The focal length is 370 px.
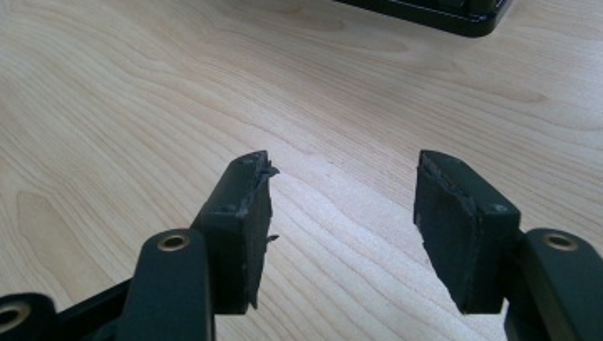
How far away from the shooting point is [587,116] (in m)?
0.18

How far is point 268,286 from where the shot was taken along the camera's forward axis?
0.571 feet

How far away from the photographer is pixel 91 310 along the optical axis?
0.212 ft

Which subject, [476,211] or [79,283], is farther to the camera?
[79,283]

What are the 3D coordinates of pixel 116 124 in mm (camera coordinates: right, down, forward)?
(-128, -32, 256)

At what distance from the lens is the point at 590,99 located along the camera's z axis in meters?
0.18

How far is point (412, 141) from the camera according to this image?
0.636 ft

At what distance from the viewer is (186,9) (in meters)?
0.31

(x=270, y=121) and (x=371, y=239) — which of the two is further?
(x=270, y=121)

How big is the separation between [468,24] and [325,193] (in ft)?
0.45

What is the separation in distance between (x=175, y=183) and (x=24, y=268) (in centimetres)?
9.7

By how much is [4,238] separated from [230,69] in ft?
0.57

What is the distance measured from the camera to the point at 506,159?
0.18 meters

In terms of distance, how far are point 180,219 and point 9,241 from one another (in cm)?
11.3

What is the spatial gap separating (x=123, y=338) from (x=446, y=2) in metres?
0.24

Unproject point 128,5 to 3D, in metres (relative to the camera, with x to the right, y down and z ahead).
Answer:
(-0.158, -0.151, 0.332)

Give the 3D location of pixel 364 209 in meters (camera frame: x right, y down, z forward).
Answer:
(0.031, 0.020, 0.181)

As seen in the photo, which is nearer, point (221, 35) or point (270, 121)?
point (270, 121)

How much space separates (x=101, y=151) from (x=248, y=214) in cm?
21.1

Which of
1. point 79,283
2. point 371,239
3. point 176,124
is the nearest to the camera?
point 371,239

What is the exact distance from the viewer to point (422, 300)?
0.15 metres

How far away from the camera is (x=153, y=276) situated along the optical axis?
0.199 feet

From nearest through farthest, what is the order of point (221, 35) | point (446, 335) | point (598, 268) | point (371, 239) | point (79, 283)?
point (598, 268) → point (446, 335) → point (371, 239) → point (79, 283) → point (221, 35)
